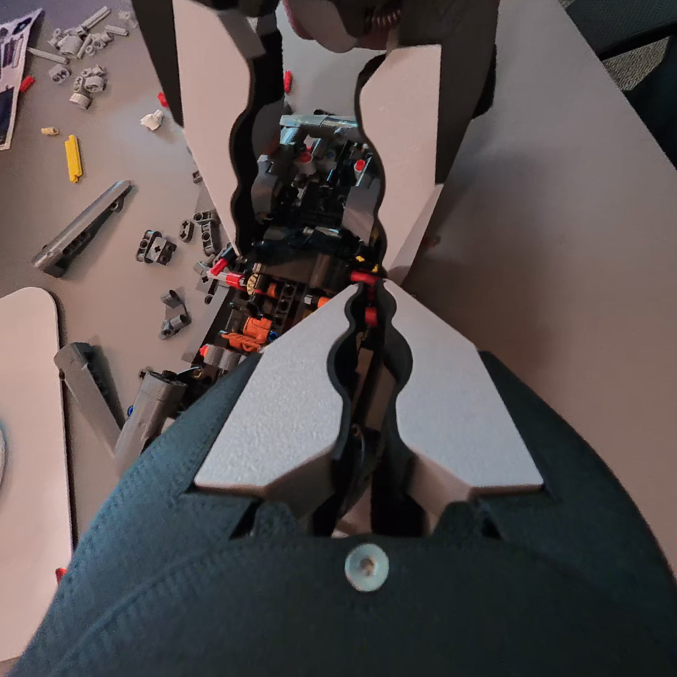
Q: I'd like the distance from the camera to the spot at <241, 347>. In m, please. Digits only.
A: 0.181
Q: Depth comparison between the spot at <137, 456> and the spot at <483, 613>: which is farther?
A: spot at <137, 456>
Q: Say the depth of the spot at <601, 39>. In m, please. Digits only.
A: 0.311
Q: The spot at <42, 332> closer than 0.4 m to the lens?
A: yes
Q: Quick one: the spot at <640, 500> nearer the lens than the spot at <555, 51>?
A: yes
